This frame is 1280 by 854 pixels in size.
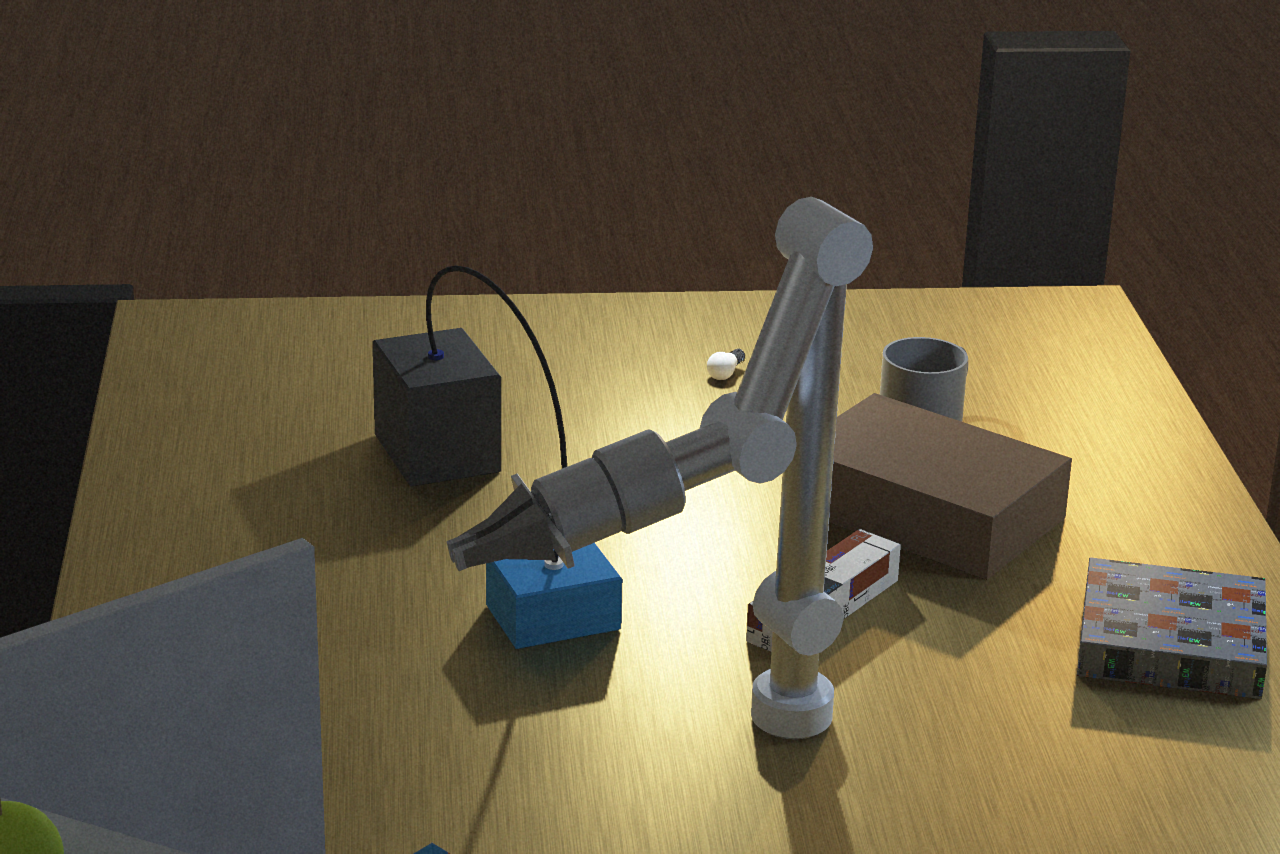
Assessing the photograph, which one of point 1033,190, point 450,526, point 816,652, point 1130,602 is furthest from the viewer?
point 1033,190

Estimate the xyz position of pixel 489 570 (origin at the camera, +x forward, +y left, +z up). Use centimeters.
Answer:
(240.9, 13.7, -13.1)

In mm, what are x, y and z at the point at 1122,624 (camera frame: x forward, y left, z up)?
(2365, -432, -177)

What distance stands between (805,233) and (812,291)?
46 mm

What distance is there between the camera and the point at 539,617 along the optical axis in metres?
2.364

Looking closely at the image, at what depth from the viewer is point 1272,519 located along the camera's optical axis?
10.786ft

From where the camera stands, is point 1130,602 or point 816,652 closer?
point 816,652

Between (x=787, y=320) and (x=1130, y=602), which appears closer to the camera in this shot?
(x=787, y=320)

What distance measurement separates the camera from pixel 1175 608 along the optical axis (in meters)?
2.393

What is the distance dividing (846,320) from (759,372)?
3.206 feet

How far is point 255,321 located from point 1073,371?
36.09 inches

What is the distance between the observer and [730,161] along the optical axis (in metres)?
5.773

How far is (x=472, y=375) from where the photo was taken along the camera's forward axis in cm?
261.9

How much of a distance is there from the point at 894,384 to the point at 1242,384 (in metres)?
2.274

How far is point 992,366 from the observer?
292.3cm

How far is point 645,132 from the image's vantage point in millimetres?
5920

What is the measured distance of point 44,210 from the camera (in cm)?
543.0
